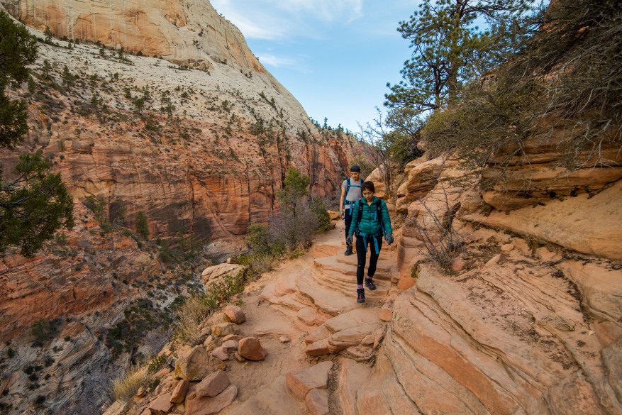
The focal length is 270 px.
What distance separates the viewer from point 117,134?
2275 centimetres

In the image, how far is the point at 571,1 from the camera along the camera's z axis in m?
2.62

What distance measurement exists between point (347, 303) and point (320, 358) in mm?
1144

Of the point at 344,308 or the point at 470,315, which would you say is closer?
the point at 470,315

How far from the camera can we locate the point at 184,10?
137 ft

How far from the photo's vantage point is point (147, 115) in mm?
26179

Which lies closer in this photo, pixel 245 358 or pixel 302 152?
pixel 245 358

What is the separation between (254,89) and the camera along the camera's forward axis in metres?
40.0

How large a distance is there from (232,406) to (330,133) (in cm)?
4862

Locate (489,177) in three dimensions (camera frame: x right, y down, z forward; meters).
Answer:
(2.28, -0.38, 3.54)

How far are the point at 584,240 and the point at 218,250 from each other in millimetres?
27104

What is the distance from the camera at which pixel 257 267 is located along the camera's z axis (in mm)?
7706

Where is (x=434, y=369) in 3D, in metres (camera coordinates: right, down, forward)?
(1.04, 1.37, 2.35)

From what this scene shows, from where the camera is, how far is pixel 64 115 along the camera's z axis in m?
20.6

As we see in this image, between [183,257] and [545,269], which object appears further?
[183,257]

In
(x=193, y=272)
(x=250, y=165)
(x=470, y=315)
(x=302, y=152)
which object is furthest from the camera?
(x=302, y=152)

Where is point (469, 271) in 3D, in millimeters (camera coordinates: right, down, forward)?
(1773, 710, 3093)

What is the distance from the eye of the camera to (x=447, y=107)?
7601 mm

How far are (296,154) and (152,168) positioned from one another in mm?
17577

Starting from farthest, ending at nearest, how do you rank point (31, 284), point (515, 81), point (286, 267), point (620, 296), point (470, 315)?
1. point (31, 284)
2. point (286, 267)
3. point (515, 81)
4. point (470, 315)
5. point (620, 296)

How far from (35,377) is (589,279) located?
59.4 ft

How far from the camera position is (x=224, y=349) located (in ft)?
12.0

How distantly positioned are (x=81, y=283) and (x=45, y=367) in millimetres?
4118
